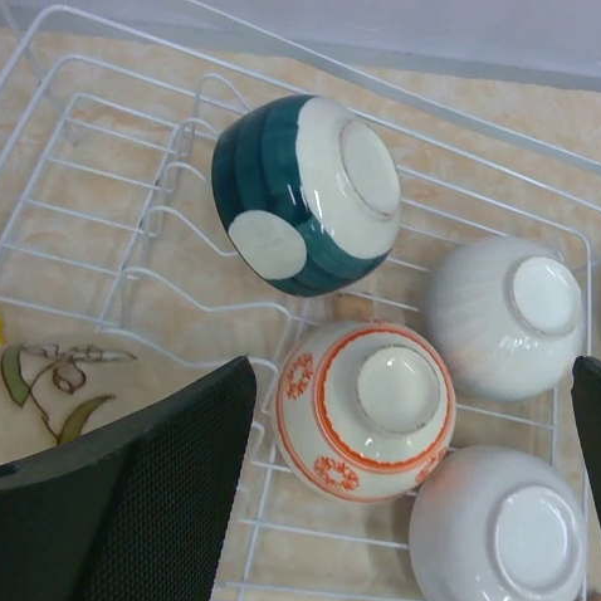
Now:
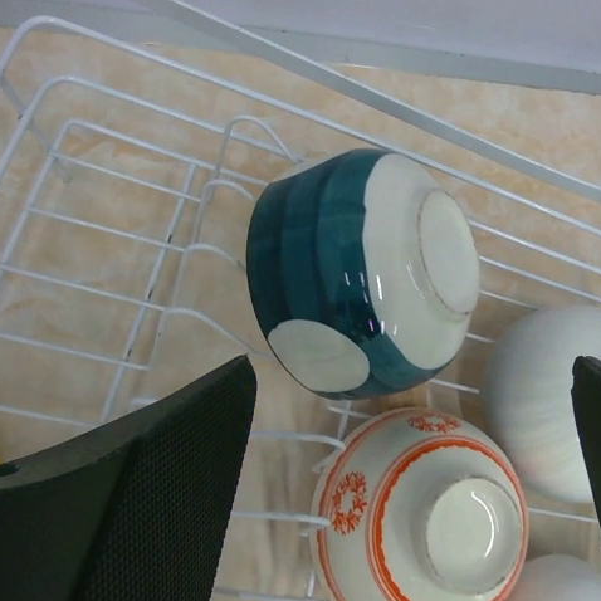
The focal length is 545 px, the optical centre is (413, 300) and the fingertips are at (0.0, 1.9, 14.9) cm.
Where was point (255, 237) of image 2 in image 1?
[218, 157]
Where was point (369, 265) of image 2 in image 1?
[301, 168]
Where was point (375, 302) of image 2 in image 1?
[308, 195]
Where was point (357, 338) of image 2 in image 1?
[294, 222]
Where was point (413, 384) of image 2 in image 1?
[351, 276]
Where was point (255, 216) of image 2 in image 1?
[218, 145]
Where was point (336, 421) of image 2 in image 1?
[294, 331]
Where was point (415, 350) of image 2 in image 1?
[345, 239]
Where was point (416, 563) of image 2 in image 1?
[351, 413]
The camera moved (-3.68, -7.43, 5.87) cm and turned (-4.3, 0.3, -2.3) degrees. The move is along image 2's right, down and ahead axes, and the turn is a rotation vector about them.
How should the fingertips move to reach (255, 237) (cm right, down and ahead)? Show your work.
Same point in image 1: (218, 157)
Lens distortion: small
With the camera's turn undone = (218, 157) rotated by (4.3, -0.3, 2.3) degrees = (217, 104)
Shift in y = 104 - 237 = -133 px
Pixels from centre = 104 - 300 = -196 px
Depth = (focal length · move down - pixels from centre · move ahead) / shift = (545 · (-7.43) - (-196) · 5.87) / (-133) = (-4049.35 - (-1150.52)) / (-133) = -2898.83 / (-133) = 21.8 cm
Right of the camera = (x - centre x) · depth / focal length = (255 - 413) · 21.8 / 545 = -6.3 cm
Down from the camera = (y - centre y) · depth / focal length = (237 - 300) · 21.8 / 545 = -2.5 cm
From the fingertips = (right, down, depth) - fingertips = (-6.3, -2.5, 21.8) - (0.0, 1.9, 14.9) = (-6.3, -4.4, 6.9) cm
Is that point where the fingertips would close? no
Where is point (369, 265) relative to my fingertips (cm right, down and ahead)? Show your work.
Same point in image 1: (301, 168)
Lens distortion: small
With the camera's turn undone = (301, 168) rotated by (4.3, -0.3, 2.3) degrees = (302, 119)
Shift in y = 119 - 265 = -146 px
Pixels from centre = 119 - 300 = -181 px
Depth = (focal length · move down - pixels from centre · move ahead) / shift = (545 · (-7.43) - (-181) · 5.87) / (-146) = (-4049.35 - (-1062.47)) / (-146) = -2986.88 / (-146) = 20.5 cm
Right of the camera = (x - centre x) · depth / focal length = (369 - 413) · 20.5 / 545 = -1.7 cm
Down from the camera = (y - centre y) · depth / focal length = (265 - 300) · 20.5 / 545 = -1.3 cm
From the fingertips = (right, down, depth) - fingertips = (-1.7, -1.3, 20.5) - (0.0, 1.9, 14.9) = (-1.7, -3.2, 5.6) cm
Is that point where the fingertips would close? no
